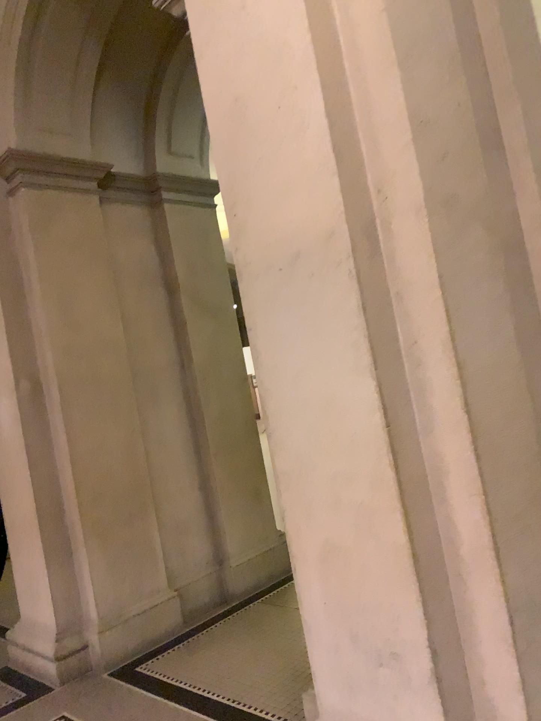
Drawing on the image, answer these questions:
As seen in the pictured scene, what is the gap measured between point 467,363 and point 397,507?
1.85 ft

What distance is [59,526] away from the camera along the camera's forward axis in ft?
12.3

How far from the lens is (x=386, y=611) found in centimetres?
194

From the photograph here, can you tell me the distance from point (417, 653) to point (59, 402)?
2652mm

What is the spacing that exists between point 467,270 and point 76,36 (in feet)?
10.2

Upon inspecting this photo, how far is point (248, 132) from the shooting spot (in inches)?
85.0

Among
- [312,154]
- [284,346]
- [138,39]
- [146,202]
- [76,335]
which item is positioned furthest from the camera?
[146,202]

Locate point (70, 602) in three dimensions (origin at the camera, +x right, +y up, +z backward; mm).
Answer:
(-1215, -1529, -3674)

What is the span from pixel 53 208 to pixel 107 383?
1189 millimetres

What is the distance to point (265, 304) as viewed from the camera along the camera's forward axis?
86.1 inches

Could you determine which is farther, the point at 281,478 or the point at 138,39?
the point at 138,39

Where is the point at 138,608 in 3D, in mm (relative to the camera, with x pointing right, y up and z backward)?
(-835, -1629, -3826)

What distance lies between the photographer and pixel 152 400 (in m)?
4.29

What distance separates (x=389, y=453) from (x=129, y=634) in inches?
105

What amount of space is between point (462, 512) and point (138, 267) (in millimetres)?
3186

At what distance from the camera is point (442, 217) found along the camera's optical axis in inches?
79.0

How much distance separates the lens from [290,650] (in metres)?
3.41

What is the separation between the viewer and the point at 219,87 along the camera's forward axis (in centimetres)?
223

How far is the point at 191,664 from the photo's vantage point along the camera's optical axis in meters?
3.47

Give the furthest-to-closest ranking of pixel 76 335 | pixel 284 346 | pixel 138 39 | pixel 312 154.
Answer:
pixel 138 39
pixel 76 335
pixel 284 346
pixel 312 154

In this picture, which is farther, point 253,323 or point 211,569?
point 211,569

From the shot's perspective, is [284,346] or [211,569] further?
[211,569]

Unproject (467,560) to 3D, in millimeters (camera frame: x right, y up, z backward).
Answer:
(641, -671, -1940)
